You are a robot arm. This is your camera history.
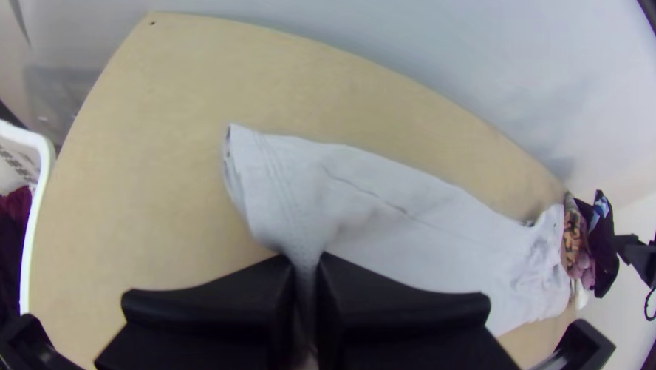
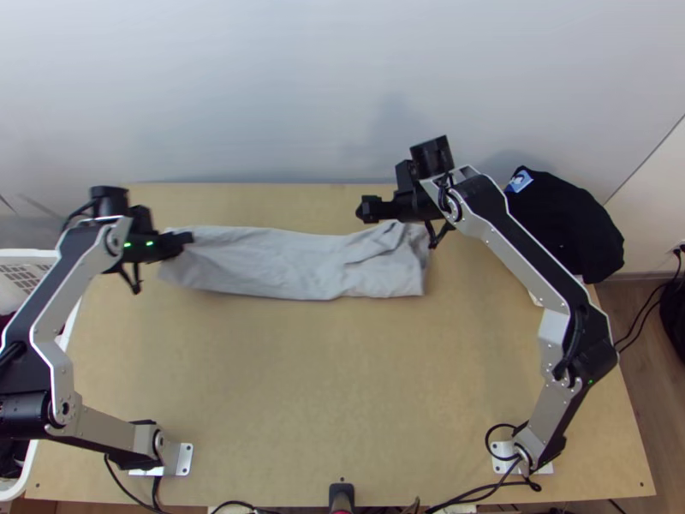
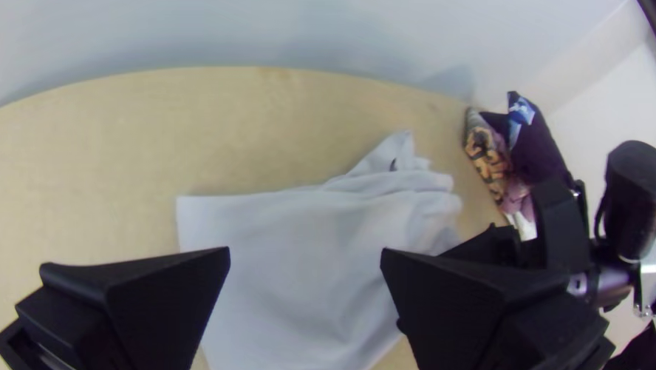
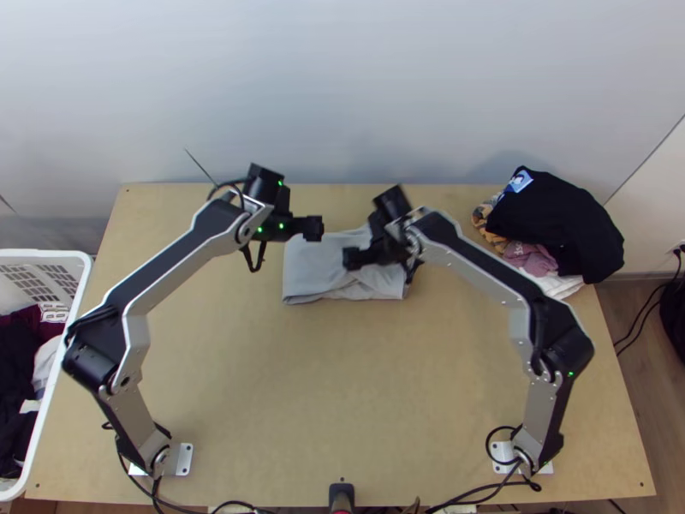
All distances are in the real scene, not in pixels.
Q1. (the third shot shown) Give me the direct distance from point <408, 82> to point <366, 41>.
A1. Around 185 millimetres.

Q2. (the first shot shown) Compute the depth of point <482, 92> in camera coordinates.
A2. Around 378 millimetres.

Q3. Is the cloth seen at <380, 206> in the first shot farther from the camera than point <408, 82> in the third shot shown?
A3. Nope.

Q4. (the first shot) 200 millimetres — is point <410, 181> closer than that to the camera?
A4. Nope.

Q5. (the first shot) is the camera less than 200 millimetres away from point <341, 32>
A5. Nope.

